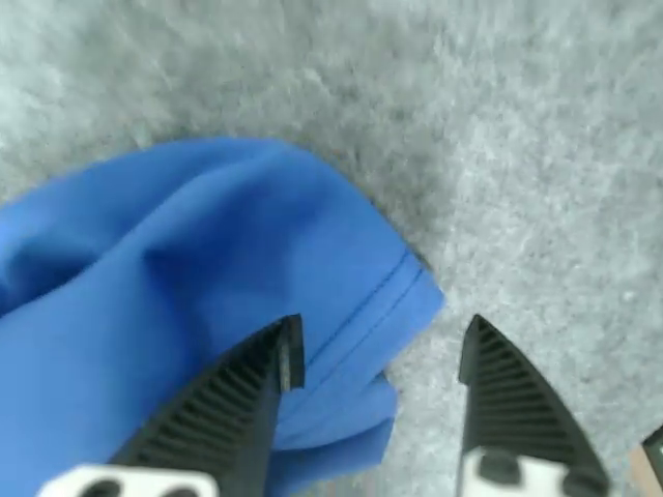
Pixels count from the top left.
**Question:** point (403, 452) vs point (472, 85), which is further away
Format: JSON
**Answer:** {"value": "point (403, 452)"}

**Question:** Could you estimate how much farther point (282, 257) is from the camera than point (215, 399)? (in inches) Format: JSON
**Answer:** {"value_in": 1.6}

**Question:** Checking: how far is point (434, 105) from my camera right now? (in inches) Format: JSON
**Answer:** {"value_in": 5.2}

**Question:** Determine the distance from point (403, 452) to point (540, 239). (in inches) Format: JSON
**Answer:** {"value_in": 3.7}

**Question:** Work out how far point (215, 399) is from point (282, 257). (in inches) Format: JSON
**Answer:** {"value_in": 2.0}

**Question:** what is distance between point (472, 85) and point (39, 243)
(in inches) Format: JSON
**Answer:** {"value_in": 5.0}

